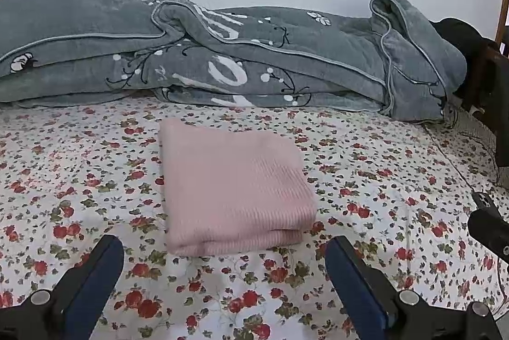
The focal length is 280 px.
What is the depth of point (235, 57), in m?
0.66
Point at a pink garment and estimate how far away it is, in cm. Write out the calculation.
Position in the image: (237, 192)
Endpoints: (164, 188), (306, 180)
Apparent size = √((306 - 164)² + (188 - 180)²) = 142 px
Actual size ≈ 18.9 cm
Depth = focal length × actual size / apparent size = 280 × 18.9 / 142 = 37.3 cm
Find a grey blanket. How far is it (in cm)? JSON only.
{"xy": [58, 42], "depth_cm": 53.2}
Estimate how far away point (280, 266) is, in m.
0.33
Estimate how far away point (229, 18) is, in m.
0.75
